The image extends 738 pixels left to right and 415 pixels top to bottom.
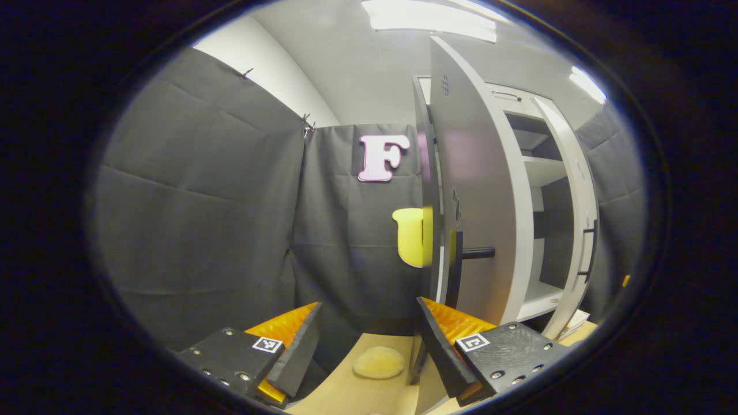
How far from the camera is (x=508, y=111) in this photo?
32.4cm

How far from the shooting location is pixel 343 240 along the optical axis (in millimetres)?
884

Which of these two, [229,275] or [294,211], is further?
[294,211]

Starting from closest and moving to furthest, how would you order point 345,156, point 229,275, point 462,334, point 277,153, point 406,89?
1. point 462,334
2. point 229,275
3. point 277,153
4. point 345,156
5. point 406,89

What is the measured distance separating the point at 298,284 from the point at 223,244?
0.470 m

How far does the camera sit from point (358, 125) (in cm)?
107.8

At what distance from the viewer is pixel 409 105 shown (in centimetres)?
231.8

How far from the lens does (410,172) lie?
940mm

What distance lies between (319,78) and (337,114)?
88.0cm

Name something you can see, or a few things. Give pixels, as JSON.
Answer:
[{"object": "books", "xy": [576, 320]}, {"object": "round pale coaster", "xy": [379, 362]}, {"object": "white cabinet", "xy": [539, 172]}]

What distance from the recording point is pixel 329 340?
2.545 ft

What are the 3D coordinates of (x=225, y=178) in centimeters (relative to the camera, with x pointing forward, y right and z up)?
(54.3, -54.5, 13.7)

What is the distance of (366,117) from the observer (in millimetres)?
2722

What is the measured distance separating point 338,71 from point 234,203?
229.7 centimetres

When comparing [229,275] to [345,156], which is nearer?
[229,275]

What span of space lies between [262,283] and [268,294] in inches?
2.87

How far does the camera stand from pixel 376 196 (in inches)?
36.48

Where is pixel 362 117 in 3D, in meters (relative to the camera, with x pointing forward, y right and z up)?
(2.730, -0.089, 1.755)
